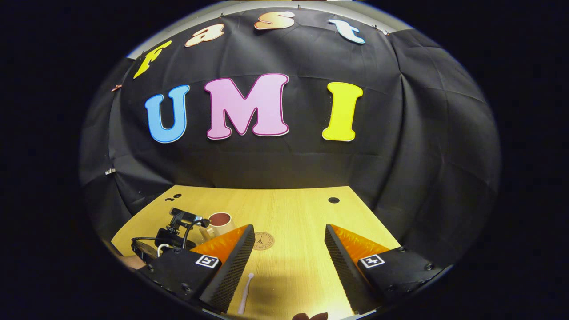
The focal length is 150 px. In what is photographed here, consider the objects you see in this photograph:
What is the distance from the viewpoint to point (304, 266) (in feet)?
0.88

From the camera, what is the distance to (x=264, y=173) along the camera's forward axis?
2.220 ft

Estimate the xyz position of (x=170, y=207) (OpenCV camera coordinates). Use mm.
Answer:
(-544, 237, 491)

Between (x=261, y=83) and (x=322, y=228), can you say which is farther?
(x=261, y=83)

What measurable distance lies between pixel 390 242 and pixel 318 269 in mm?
244

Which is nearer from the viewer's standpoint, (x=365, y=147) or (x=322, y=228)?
(x=322, y=228)

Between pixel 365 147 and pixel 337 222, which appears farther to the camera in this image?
pixel 365 147

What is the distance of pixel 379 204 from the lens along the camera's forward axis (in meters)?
0.67

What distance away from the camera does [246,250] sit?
0.337 feet

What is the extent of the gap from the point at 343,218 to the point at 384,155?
0.47 m

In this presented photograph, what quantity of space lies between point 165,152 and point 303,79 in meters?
0.81

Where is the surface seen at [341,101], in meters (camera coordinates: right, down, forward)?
(0.244, -0.309, 0.531)

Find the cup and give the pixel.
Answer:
(221,222)

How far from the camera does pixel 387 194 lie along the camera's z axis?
63.1cm

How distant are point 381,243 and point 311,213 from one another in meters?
0.30

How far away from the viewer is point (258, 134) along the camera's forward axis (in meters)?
0.59

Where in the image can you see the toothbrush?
(245, 293)

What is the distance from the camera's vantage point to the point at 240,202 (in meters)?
0.60

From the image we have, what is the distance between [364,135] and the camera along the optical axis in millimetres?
602

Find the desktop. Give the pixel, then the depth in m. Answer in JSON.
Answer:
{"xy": [289, 213], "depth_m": 0.519}
